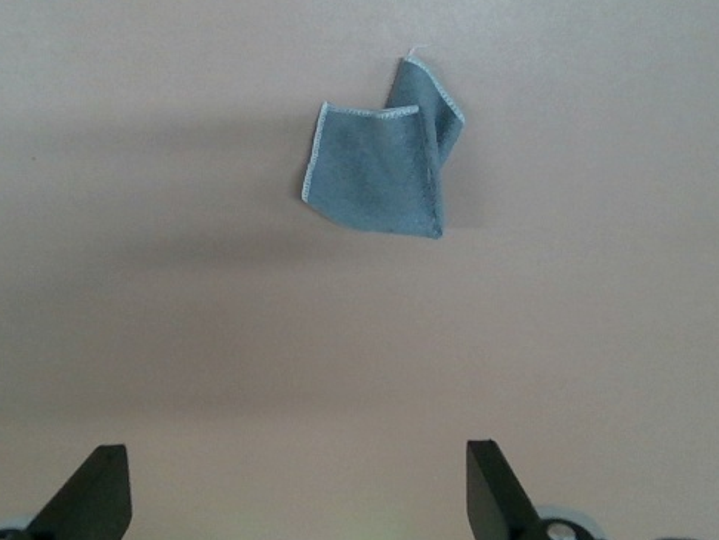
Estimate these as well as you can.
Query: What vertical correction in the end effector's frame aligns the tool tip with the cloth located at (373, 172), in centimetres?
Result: 8 centimeters up
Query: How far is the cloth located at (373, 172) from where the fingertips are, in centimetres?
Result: Around 36 centimeters
